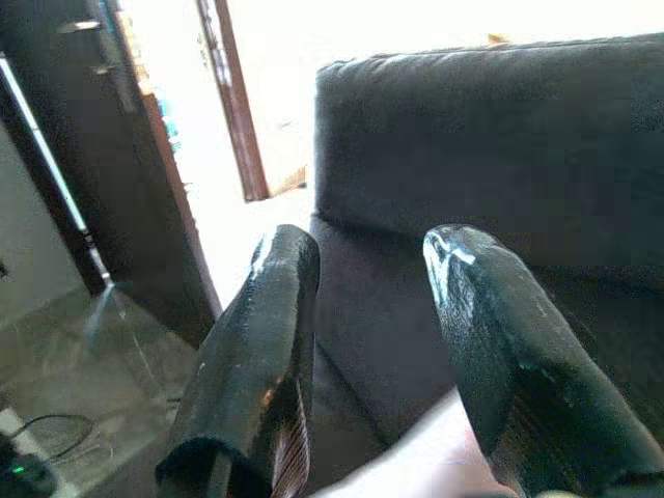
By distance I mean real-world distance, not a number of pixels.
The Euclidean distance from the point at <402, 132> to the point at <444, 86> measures 6 centimetres.
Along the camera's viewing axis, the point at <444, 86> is 41 centimetres out.
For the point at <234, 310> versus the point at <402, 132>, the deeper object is the point at <402, 132>.
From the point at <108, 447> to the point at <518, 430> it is 141 centimetres.
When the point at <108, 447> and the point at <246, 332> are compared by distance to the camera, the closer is the point at <246, 332>.
